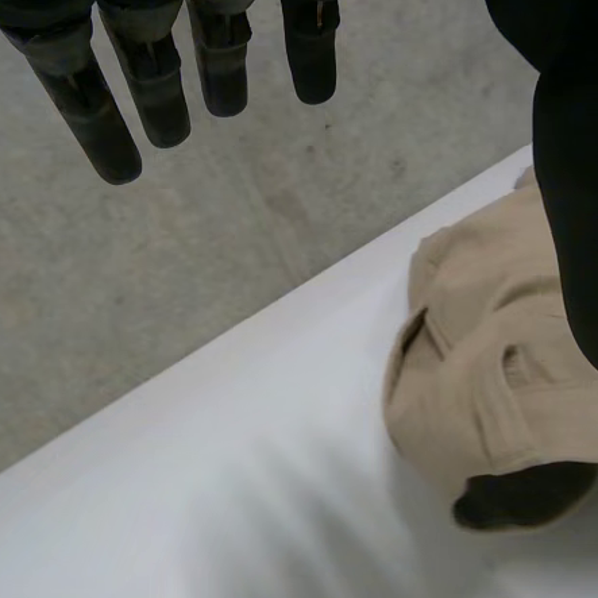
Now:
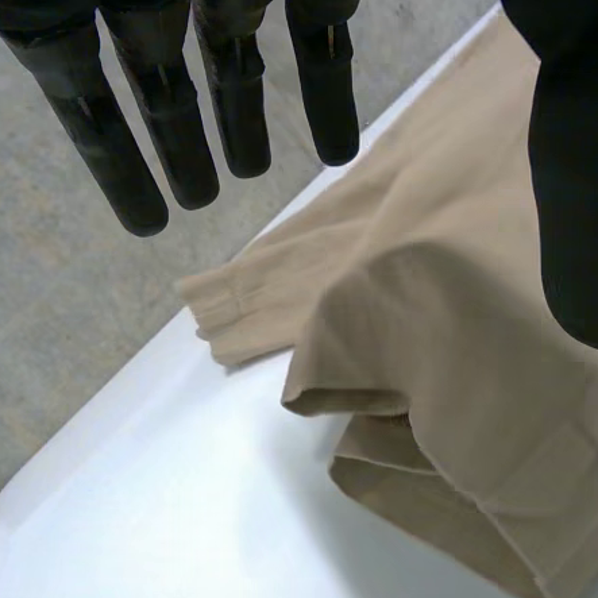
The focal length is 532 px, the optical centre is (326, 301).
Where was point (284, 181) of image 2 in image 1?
[258, 291]
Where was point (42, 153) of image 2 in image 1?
[35, 220]
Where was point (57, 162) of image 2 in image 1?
[46, 232]
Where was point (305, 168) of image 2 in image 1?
[280, 283]
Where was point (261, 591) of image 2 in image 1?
out of view
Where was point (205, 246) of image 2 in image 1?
[168, 336]
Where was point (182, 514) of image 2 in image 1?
out of view
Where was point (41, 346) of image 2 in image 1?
out of view
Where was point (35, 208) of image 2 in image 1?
[13, 269]
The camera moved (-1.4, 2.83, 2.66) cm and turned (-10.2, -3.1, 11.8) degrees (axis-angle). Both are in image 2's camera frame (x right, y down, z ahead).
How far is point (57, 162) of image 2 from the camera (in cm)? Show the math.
In image 1: (46, 232)
Lens distortion: small
With the camera's turn undone = (46, 232) rotated by (10.2, 3.1, -11.8) degrees = (56, 194)
Parallax in y = 194 − 162 = 32 px
Pixels from centre = 194 − 301 = -107 px
Depth = (focal length × move down − pixels from centre × move ahead) / parallax = (532 × 2.83 − (-107) × 2.66) / 32 = (1505.56 − (-284.62)) / 32 = 1790.18 / 32 = 55.9 cm
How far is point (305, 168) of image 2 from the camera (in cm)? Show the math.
In image 1: (280, 283)
Lens distortion: small
With the camera's turn undone = (280, 283) rotated by (10.2, 3.1, -11.8) degrees = (296, 195)
Parallax in y = 195 − 168 = 27 px
Pixels from centre = 195 − 301 = -106 px
Depth = (focal length × move down − pixels from centre × move ahead) / parallax = (532 × 2.83 − (-106) × 2.66) / 27 = (1505.56 − (-281.96)) / 27 = 1787.52 / 27 = 66.2 cm
